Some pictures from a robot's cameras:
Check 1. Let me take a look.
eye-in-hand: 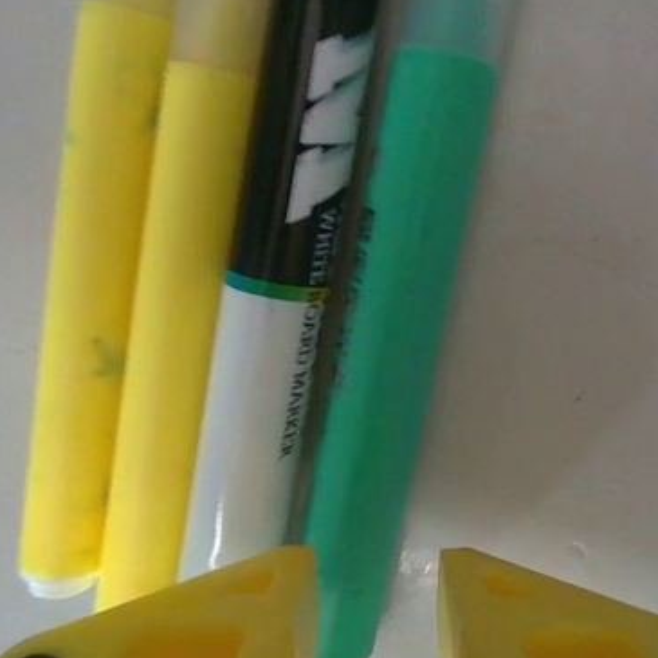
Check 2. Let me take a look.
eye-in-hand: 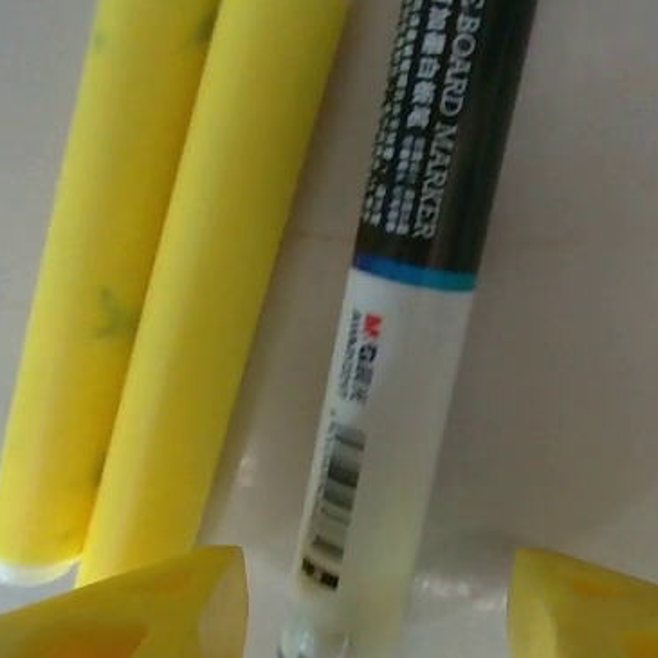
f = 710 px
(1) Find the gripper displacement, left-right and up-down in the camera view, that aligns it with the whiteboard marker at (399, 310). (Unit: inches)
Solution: 0.1 inches to the right / 1.4 inches up
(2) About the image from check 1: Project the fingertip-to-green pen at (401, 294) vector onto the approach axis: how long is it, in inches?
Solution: 0.8 inches
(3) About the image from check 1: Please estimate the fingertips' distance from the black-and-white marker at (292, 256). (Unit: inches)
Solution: 1.8 inches
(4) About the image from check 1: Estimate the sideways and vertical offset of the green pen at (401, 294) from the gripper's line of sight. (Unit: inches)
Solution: 0.1 inches to the right / 1.3 inches up
